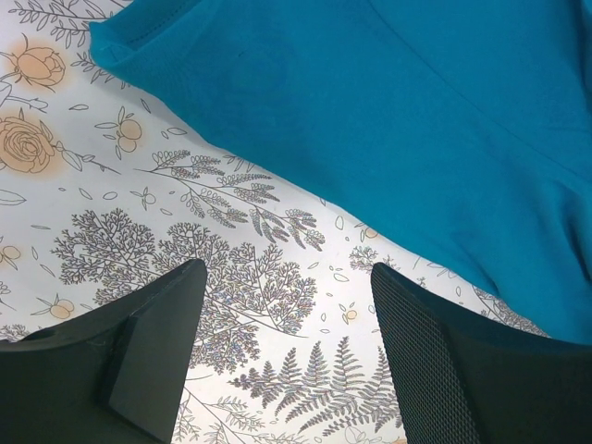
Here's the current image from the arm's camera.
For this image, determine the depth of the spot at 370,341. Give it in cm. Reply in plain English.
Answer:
The spot at 370,341 lies at roughly 25.7 centimetres from the camera.
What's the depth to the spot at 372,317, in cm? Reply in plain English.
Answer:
The estimated depth of the spot at 372,317 from the camera is 24.8 centimetres.
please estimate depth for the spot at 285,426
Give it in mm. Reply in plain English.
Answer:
The spot at 285,426 lies at roughly 284 millimetres from the camera.
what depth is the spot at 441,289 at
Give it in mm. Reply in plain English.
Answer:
From the lens, the spot at 441,289 is about 246 millimetres away.
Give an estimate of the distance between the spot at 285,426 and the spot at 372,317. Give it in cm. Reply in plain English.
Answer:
A straight line from the spot at 285,426 to the spot at 372,317 would be 11.9 centimetres long.
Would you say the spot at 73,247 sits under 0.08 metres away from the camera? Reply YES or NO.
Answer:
NO
